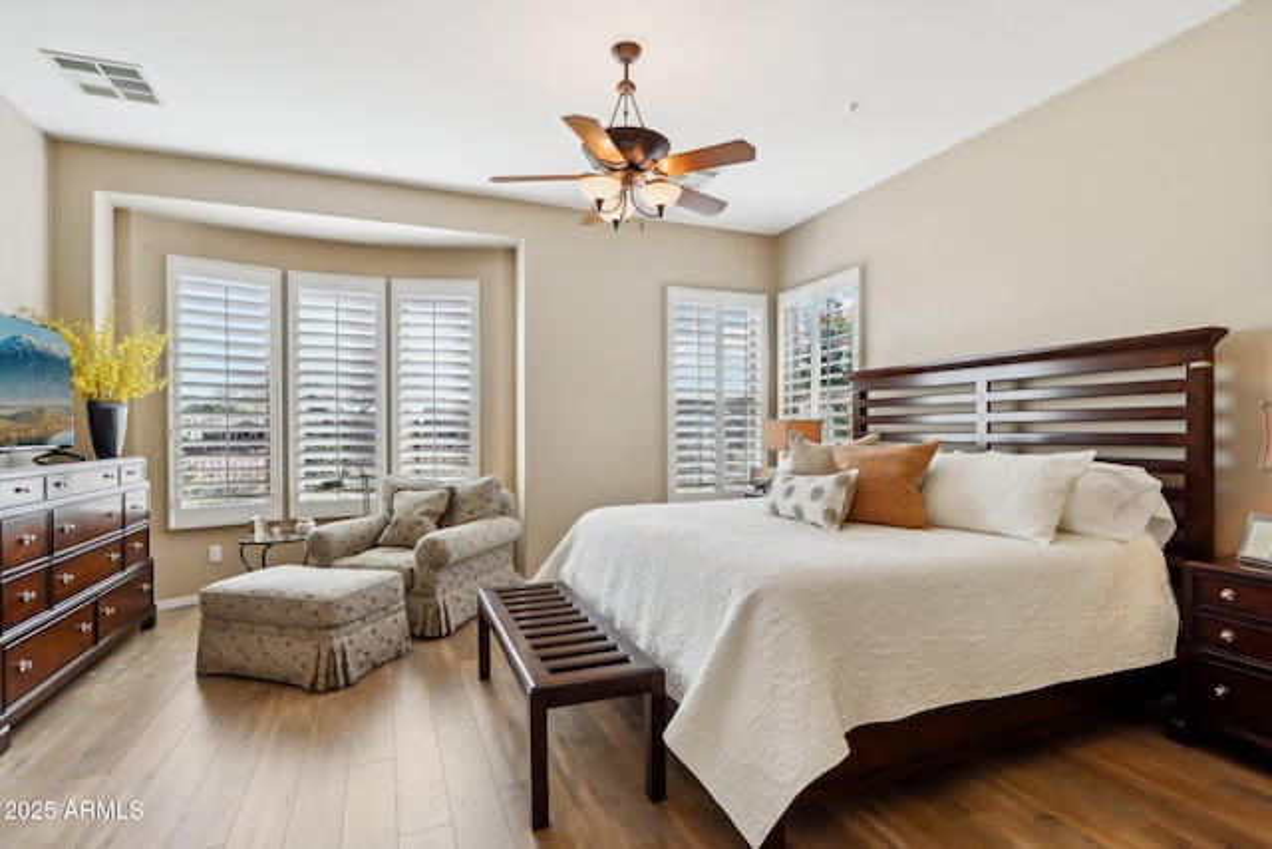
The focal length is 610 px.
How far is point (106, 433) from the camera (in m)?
3.414
